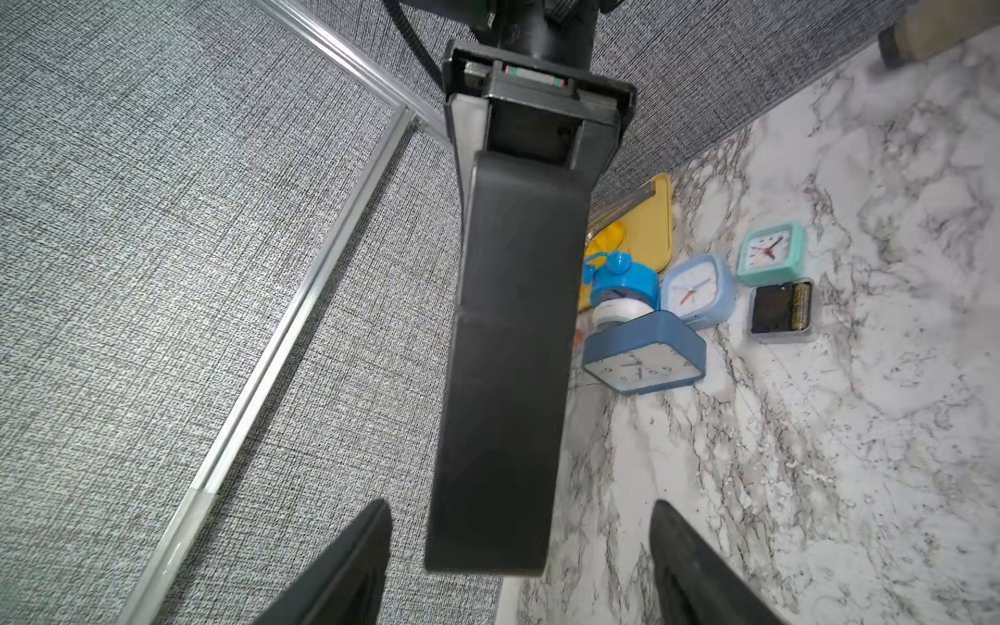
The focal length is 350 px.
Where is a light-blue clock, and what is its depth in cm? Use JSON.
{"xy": [772, 254], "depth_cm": 41.4}
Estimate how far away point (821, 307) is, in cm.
36.9
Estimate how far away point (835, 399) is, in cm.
33.2
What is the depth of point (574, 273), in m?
0.126
